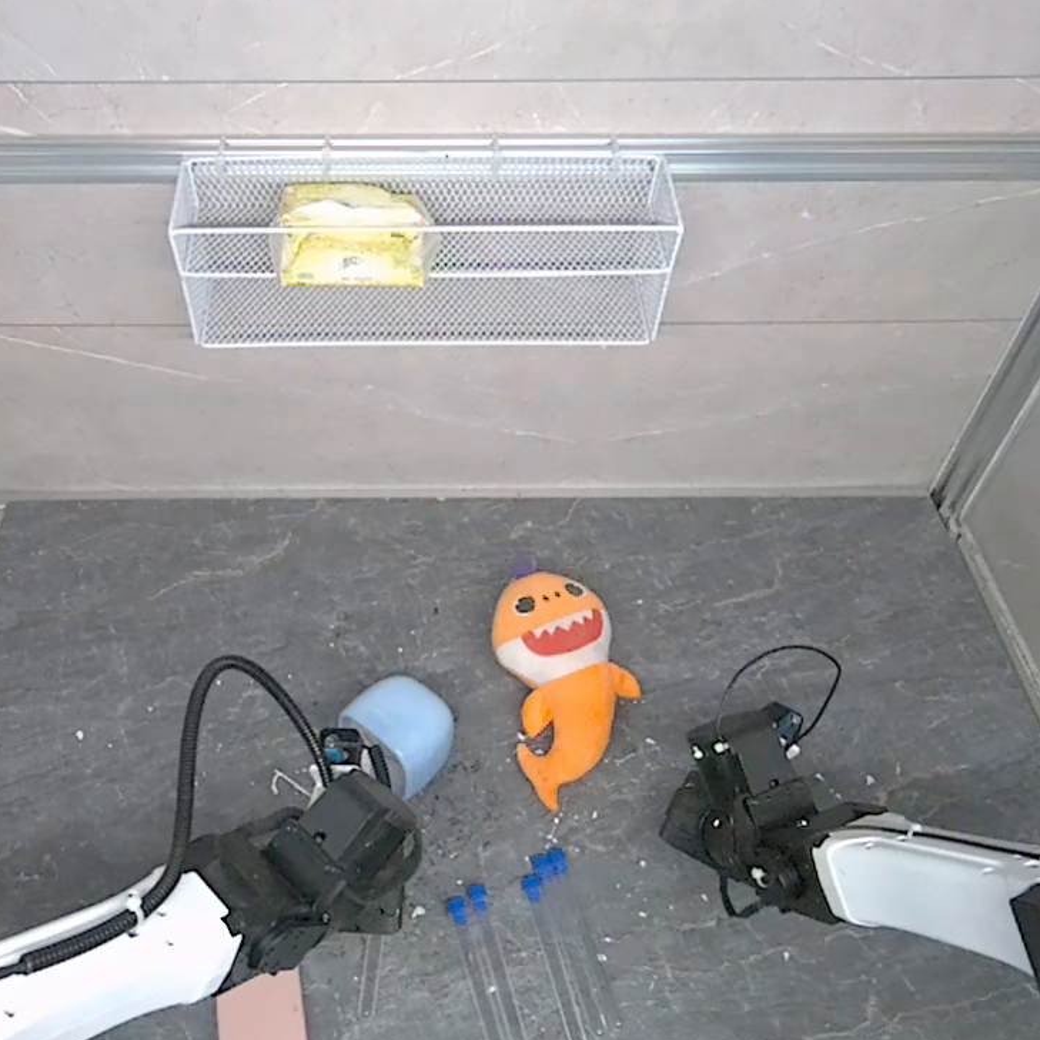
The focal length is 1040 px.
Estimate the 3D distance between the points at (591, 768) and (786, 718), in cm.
19.4
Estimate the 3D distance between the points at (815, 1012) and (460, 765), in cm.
36.9
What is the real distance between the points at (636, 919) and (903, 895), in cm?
33.7
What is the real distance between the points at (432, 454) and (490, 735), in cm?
36.9
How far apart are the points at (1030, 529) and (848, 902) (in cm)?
71.0
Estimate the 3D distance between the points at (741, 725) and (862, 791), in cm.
31.2
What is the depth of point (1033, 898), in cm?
49.4
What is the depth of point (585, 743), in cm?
98.4
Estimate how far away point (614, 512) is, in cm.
122.4
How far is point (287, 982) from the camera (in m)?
0.853
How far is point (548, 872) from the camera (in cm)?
92.9
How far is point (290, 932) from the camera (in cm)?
60.3
